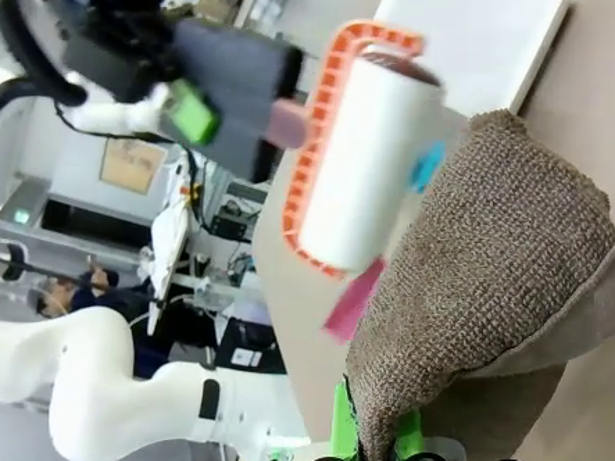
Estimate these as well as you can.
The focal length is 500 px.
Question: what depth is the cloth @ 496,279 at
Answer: 10.8 centimeters

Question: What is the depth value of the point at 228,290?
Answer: 231.0 centimeters

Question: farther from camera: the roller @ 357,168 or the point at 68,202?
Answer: the point at 68,202

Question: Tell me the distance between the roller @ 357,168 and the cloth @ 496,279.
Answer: 13.8 centimeters

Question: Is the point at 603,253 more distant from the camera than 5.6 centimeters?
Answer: yes

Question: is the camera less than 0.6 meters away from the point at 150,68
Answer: yes

